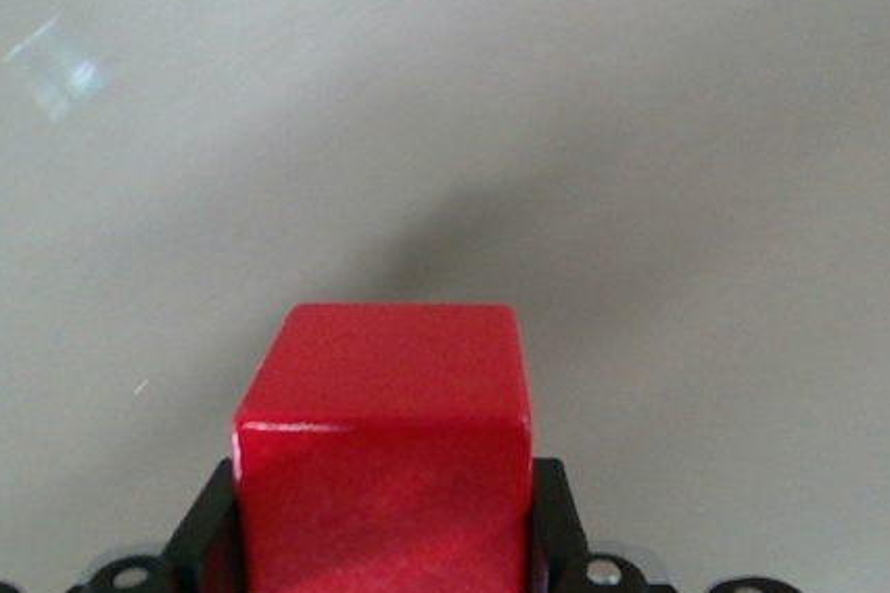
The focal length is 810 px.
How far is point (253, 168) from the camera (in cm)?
30.4
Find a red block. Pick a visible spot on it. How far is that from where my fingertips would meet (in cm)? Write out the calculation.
Where the fingertips would meet: pixel (388, 500), depth ≈ 16.4 cm
Red block: pixel (383, 416), depth ≈ 13.2 cm
Forward = object depth − fingertip depth = 13.2 − 16.4 = -3.2 cm
Right of the fingertips ≈ 0.1 cm
Down from the fingertips ≈ -2.6 cm
Total distance = √(forward² + right² + down²) = √((-3.2)² + 0.1² + (-2.6)²) = 4.1 cm
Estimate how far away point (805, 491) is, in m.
0.354
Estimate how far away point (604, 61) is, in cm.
31.0
